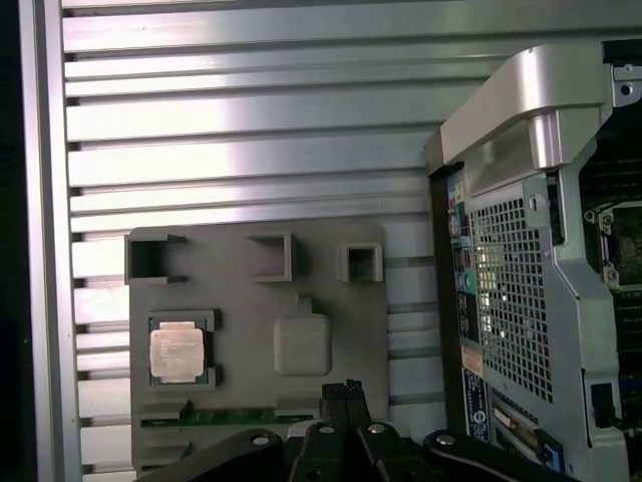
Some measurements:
* **camera proximity point (171, 200) vs point (317, 444):** point (317, 444)
* **depth at point (471, 75):** 14 inches
* **depth at point (598, 230):** 13 inches
* **distance from camera to point (170, 384):** 13 inches
* **point (317, 444) to point (60, 52) straight line:** 16 inches
